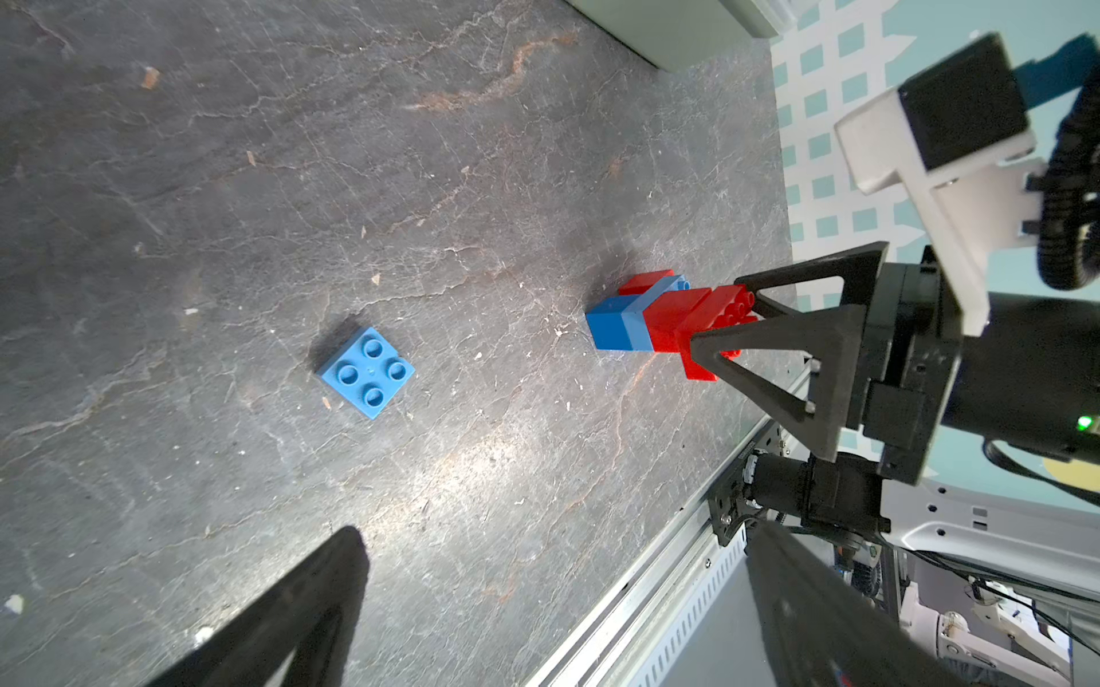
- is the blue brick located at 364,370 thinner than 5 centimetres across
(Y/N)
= Y.
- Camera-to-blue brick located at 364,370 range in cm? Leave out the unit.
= 18.8
